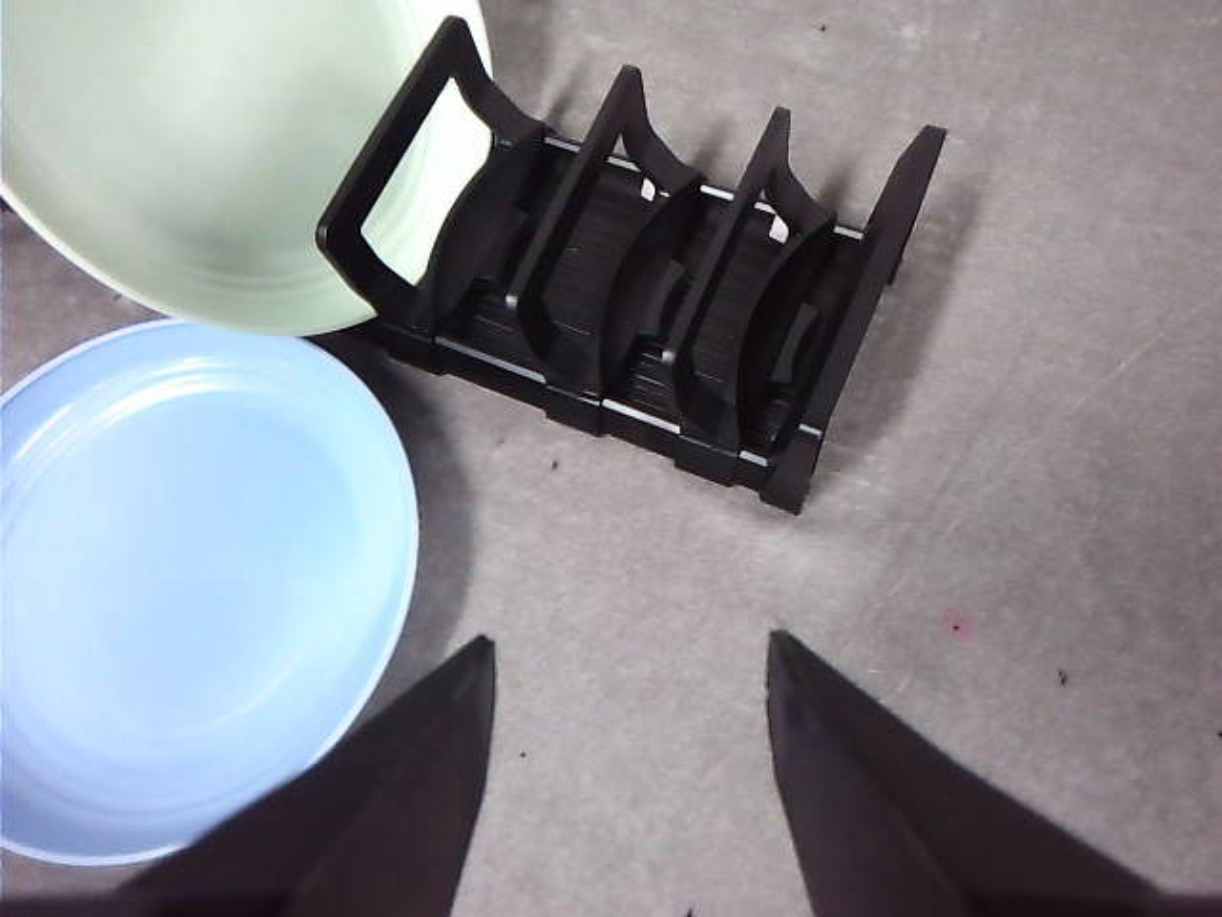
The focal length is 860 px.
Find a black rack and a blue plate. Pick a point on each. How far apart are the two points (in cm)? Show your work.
Black rack: pixel (680, 316), depth ≈ 26.9 cm
Blue plate: pixel (210, 505), depth ≈ 34.0 cm
Difference in the image plane ≈ 19.1 cm
Depth difference = 34.0 - 26.9 = 7.1 cm
Straight-line distance = √(difference in the image plane² + depth difference²) = √(19.1² + 7.1²) = 20.4 cm
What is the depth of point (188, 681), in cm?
31.8
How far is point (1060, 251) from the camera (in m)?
0.347
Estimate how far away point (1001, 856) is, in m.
0.069
